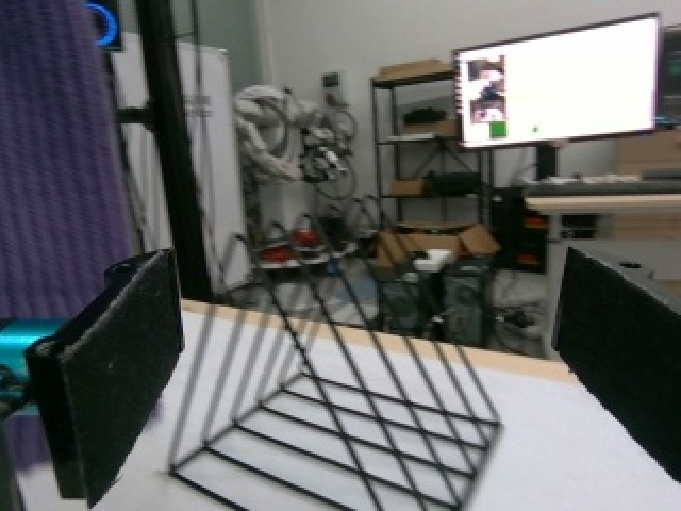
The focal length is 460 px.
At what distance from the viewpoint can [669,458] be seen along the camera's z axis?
75 millimetres

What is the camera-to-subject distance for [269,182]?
3057 mm

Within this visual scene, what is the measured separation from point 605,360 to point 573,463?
276mm

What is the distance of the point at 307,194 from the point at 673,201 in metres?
2.662

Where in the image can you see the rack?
(335,414)

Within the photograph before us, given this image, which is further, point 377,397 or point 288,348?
point 288,348

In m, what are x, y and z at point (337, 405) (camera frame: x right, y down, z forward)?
(-0.003, 0.128, 0.395)

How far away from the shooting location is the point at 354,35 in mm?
3384

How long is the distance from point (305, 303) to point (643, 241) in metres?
1.545

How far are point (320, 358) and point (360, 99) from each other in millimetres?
3256

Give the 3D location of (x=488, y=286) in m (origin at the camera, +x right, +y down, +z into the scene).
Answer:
(0.569, 0.119, 1.815)

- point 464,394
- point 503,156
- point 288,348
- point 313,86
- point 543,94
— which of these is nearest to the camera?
point 464,394

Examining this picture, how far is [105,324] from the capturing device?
0.221 feet

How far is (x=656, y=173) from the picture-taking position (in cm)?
163.9

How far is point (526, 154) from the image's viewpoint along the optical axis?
117.27 inches

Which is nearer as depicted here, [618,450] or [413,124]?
[618,450]

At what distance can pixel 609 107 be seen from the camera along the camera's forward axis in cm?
153.6

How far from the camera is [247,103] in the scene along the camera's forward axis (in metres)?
2.874
